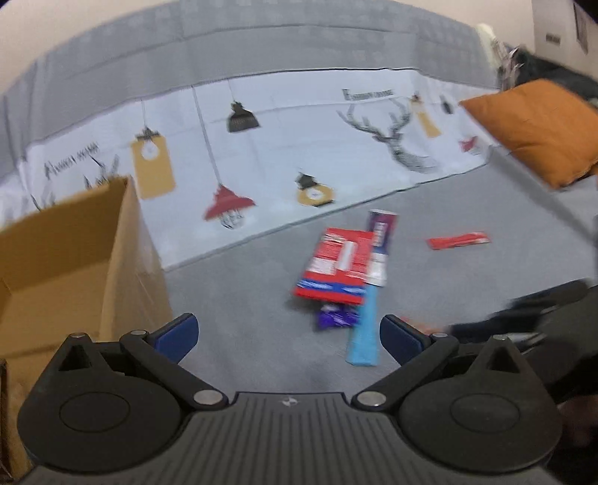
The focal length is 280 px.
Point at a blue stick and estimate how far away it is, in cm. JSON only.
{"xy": [364, 335], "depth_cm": 24.0}
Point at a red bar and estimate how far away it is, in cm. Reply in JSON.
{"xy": [458, 241], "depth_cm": 33.6}
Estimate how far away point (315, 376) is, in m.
0.214
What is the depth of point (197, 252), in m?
0.363
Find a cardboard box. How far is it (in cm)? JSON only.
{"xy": [71, 257], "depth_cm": 28.3}
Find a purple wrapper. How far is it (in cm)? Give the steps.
Position in the image: (336, 319)
Endpoints: (316, 316), (358, 316)
Span in pixels = 358 - 316 = 42 px
Real span ≈ 4.0 cm
Depth = focal length * real span / span in pixels = 280 * 4.0 / 42 = 26.7 cm
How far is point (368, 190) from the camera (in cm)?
44.6
